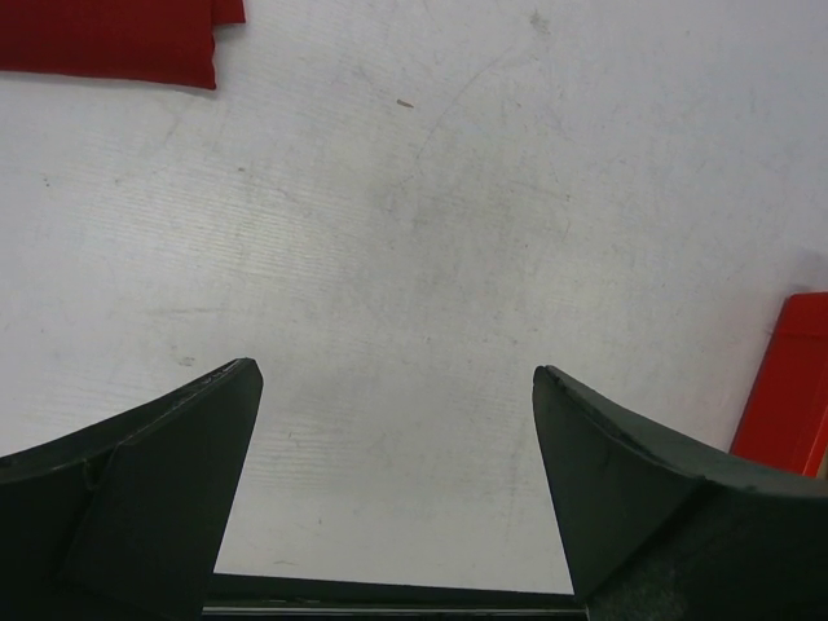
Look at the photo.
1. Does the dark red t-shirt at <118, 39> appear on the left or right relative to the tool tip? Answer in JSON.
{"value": "left"}
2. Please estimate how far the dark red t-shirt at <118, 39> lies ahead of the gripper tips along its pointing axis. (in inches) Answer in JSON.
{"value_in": 9.0}
